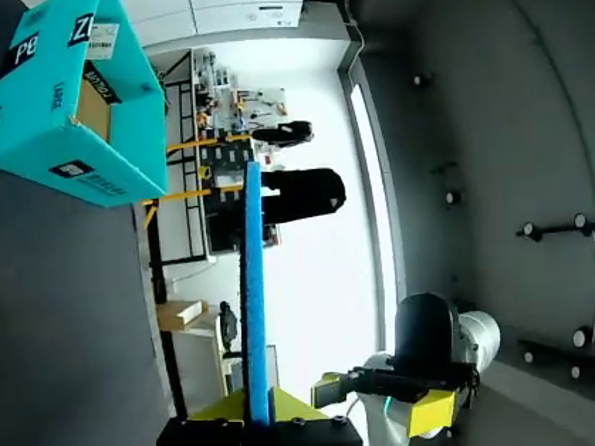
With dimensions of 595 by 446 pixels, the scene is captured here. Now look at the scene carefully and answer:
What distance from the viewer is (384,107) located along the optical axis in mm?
3281

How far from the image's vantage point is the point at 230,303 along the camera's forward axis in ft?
9.85

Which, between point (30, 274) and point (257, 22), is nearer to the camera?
point (30, 274)

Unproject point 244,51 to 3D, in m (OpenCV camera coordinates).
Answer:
(-0.531, -2.012, 3.044)

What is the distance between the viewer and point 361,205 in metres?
3.40

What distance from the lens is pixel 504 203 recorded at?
2.30m

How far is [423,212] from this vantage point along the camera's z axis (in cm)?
315.4

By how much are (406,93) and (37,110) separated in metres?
3.78

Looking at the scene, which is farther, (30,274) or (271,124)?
(271,124)

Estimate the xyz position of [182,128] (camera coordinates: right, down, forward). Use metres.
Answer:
(-1.272, -1.128, 3.161)

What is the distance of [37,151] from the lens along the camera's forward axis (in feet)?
0.83

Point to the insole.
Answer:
(254,253)

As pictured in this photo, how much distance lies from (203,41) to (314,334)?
3.44m

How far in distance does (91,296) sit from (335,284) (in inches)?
114.71

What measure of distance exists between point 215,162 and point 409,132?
219.7 centimetres

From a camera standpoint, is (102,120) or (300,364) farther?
(300,364)

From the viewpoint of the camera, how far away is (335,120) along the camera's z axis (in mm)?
3563

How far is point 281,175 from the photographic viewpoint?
212.5cm
